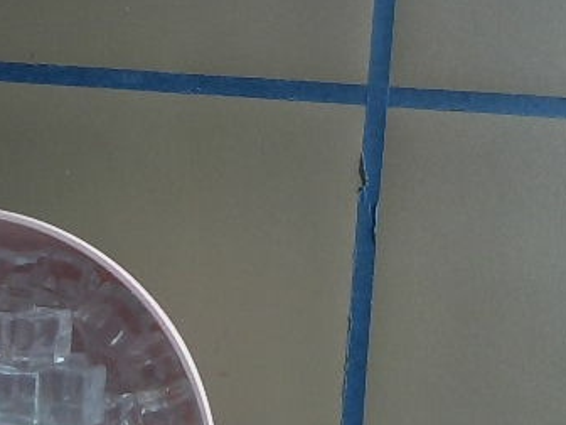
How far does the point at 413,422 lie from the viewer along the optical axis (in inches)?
14.63

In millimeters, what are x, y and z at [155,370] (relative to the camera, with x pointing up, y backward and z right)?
(-66, -327, -53)

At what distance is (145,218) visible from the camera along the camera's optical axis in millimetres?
382

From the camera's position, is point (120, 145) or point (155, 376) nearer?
point (155, 376)

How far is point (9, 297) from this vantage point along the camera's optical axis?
338mm

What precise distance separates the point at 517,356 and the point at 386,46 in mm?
161

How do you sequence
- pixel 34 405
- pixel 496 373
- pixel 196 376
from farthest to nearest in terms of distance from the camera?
pixel 496 373 > pixel 34 405 > pixel 196 376

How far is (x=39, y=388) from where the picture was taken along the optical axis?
1.070 feet

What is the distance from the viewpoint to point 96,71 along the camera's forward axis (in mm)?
386

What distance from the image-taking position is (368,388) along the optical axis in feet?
1.225

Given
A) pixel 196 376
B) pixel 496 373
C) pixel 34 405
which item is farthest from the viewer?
pixel 496 373

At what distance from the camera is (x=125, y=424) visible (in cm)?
32.6

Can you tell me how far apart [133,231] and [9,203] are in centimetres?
6.5

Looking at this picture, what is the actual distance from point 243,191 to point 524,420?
172 mm

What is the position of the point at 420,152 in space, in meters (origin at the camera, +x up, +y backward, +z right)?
(0.029, -0.375, 0.066)

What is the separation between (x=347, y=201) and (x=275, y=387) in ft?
0.314

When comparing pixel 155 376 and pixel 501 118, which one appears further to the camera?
pixel 501 118

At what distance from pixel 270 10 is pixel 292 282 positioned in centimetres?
13.4

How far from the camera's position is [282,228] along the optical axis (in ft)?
1.241

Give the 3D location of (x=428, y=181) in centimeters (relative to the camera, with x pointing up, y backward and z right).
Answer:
(1.5, -37.5, 7.0)

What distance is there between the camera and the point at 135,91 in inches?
15.16

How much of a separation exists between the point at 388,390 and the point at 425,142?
12.0cm
